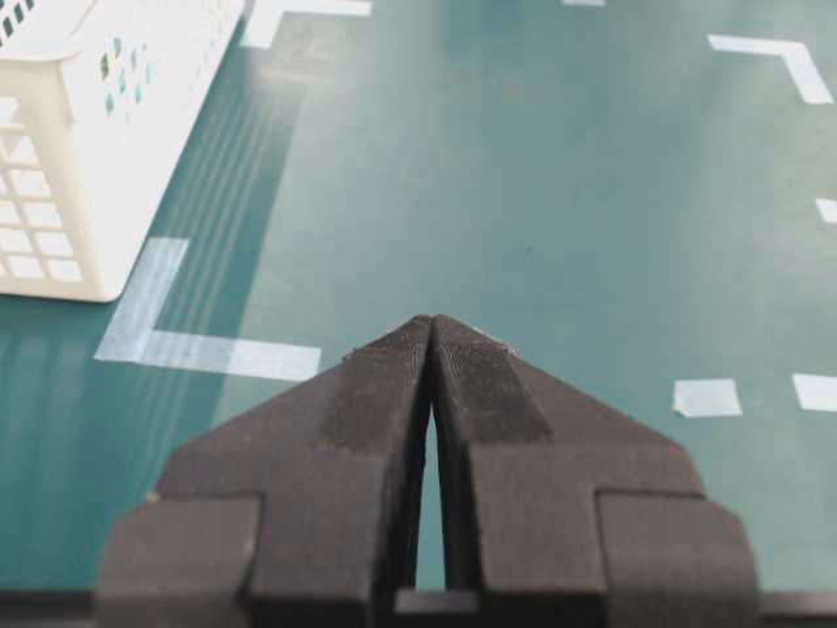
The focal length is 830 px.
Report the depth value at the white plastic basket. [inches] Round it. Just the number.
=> 11
